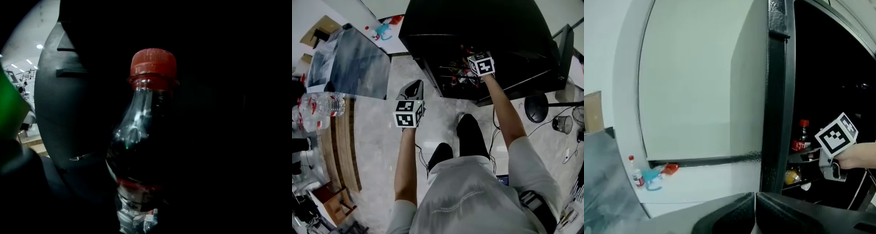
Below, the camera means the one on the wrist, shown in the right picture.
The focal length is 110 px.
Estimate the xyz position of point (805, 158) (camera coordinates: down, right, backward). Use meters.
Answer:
(0.104, 0.197, -0.234)

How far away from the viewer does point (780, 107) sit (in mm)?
106

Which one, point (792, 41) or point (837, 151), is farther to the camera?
point (837, 151)

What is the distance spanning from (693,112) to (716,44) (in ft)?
1.527

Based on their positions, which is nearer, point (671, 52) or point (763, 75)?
point (763, 75)

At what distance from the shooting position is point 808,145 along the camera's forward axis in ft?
0.817

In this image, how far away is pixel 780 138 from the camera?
108 millimetres

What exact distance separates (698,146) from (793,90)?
2.490 ft

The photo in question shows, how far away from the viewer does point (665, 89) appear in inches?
27.52

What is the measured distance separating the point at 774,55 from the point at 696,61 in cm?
71.9

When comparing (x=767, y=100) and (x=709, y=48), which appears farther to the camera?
(x=709, y=48)

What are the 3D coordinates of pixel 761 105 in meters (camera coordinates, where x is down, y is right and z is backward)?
(-0.013, 0.033, -0.117)

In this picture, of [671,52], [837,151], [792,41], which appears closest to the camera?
[792,41]

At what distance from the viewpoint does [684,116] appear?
73.3cm

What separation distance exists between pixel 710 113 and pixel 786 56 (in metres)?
0.679

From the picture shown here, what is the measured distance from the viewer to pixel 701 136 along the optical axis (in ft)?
2.503

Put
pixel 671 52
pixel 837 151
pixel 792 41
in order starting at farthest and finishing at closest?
pixel 671 52
pixel 837 151
pixel 792 41

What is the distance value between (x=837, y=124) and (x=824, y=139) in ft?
0.148

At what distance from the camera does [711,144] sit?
776 mm

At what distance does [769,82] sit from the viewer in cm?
10.5

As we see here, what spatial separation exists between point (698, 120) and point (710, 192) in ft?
1.511

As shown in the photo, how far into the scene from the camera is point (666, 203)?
0.473m

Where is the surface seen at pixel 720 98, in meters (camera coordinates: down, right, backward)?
(-0.121, -0.063, -0.748)
